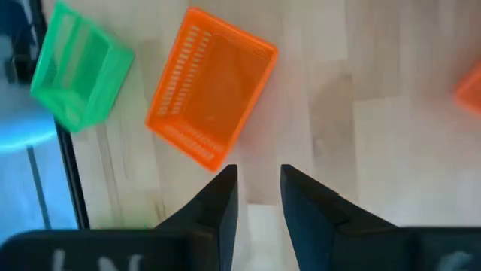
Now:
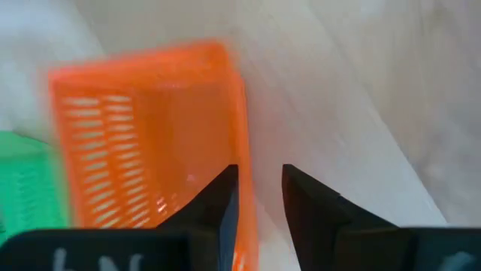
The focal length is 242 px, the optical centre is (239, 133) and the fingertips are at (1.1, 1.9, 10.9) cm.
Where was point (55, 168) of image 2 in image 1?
[125, 63]
